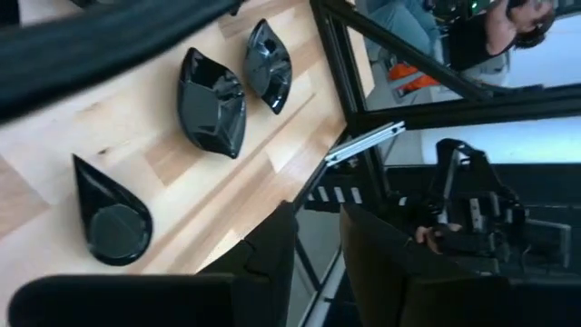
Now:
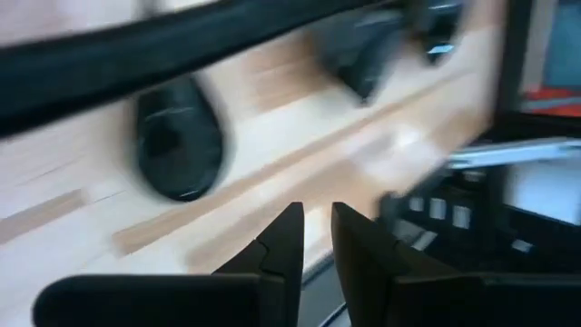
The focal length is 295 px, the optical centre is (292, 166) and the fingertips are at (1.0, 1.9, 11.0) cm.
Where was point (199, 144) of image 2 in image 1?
[130, 223]
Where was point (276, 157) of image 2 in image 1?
[187, 210]
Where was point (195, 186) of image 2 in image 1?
[136, 250]
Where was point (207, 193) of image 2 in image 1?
[145, 252]
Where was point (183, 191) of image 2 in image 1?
[128, 255]
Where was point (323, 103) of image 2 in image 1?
[207, 164]
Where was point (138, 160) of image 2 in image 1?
[90, 247]
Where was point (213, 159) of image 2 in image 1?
[143, 229]
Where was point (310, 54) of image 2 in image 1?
[182, 140]
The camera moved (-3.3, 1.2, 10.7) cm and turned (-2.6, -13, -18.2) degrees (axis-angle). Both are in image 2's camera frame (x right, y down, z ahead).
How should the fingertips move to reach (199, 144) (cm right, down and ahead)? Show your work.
In image 1: (130, 223)
Lens distortion: small
With the camera's turn undone = (130, 223) rotated by (2.6, 13, 18.2) degrees = (202, 167)
Shift in y = 167 - 144 = 23 px
Pixels from centre = 167 - 166 = 1 px
Depth = (focal length × move down - pixels from centre × move ahead) / shift = (295 × 1.2 - 1 × 10.7) / 23 = (354 - 10.7) / 23 = 343.3 / 23 = 14.9 cm
Right of the camera = (x - centre x) × depth / focal length = (199 - 292) × 14.9 / 295 = -4.7 cm
Down from the camera = (y - centre y) × depth / focal length = (144 - 166) × 14.9 / 295 = -1.1 cm
From the fingertips = (right, down, depth) - fingertips = (-4.7, -1.1, 14.9) - (1.0, 1.9, 11.0) = (-5.7, -3.0, 3.9) cm
Would the fingertips close on that exact spot? no
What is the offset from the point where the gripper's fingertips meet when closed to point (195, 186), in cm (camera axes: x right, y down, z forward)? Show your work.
In image 1: (136, 250)
Lens distortion: small
With the camera's turn undone = (136, 250) rotated by (2.6, 13, 18.2) degrees = (200, 191)
Shift in x = 200 - 195 = 5 px, too small to triangulate
Depth by eye ≈ 15.8 cm
Right of the camera = (x - centre x) × depth / focal length = (195 - 292) × 15.8 / 295 = -5.2 cm
Down from the camera = (y - centre y) × depth / focal length = (186 - 166) × 15.8 / 295 = 1.1 cm
From the fingertips = (right, down, depth) - fingertips = (-5.2, 1.1, 15.8) - (1.0, 1.9, 11.0) = (-6.2, -0.8, 4.8) cm
Would the fingertips close on that exact spot? no
